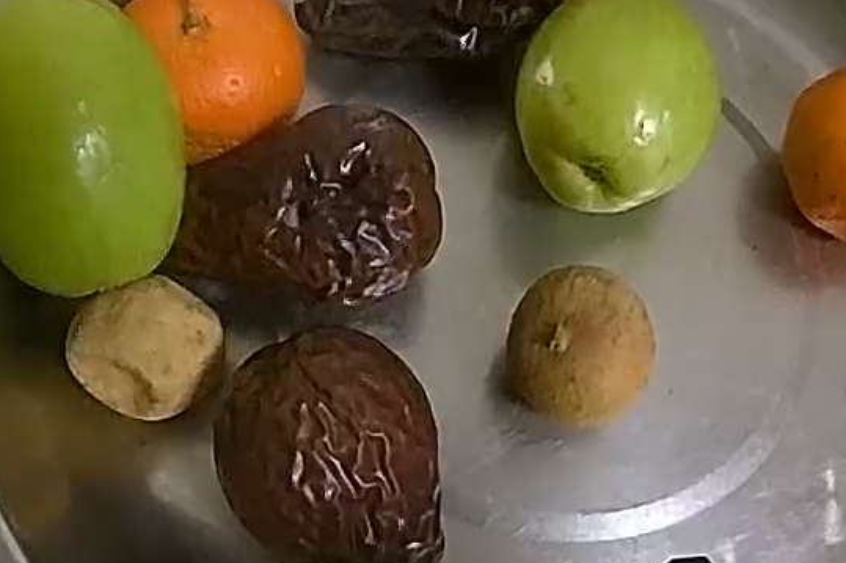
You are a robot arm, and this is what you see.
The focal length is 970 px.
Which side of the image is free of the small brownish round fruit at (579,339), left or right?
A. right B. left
B. left
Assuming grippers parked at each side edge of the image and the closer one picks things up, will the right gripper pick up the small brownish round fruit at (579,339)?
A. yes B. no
A. yes
